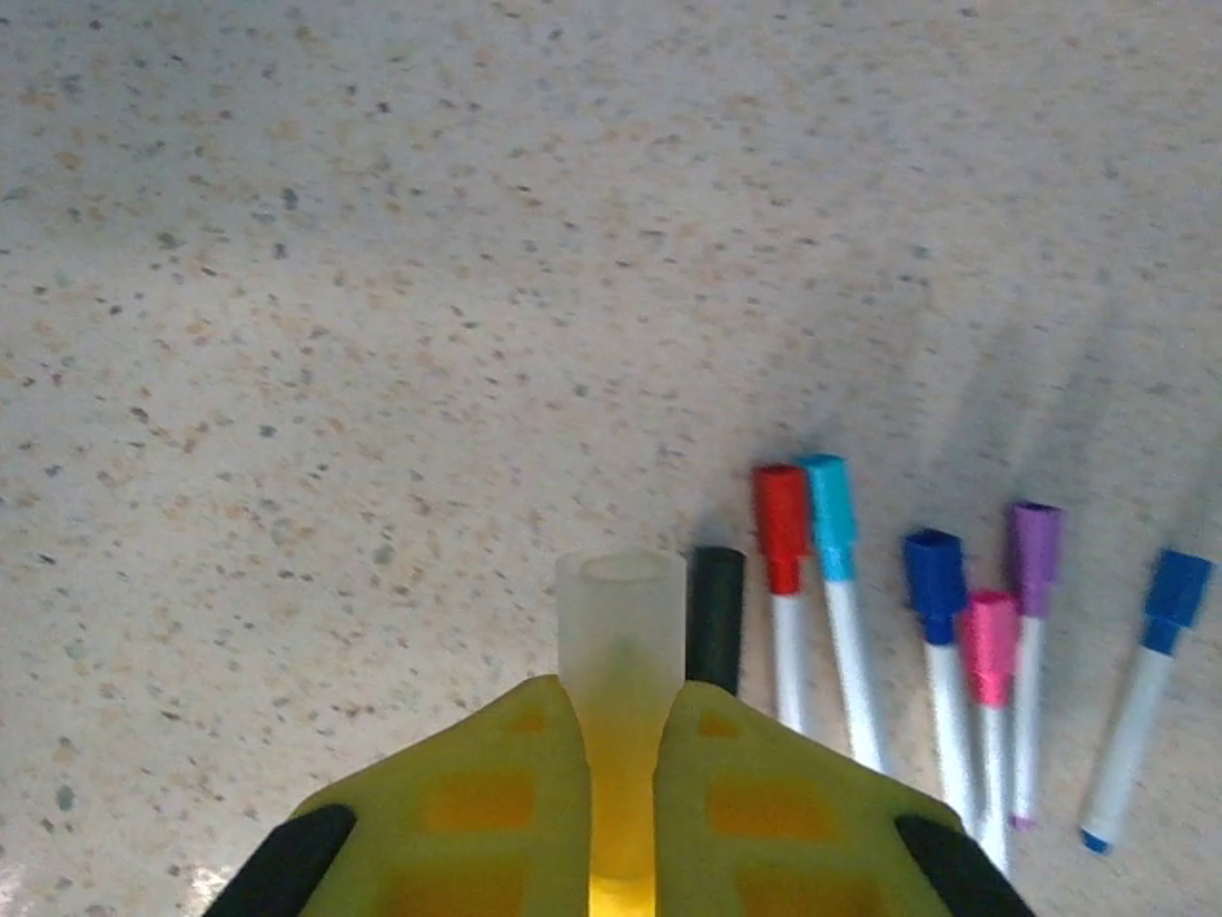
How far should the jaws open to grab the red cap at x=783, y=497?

1.4cm

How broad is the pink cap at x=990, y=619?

1.5cm

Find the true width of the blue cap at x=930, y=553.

1.5cm

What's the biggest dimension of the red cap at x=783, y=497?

3.6cm

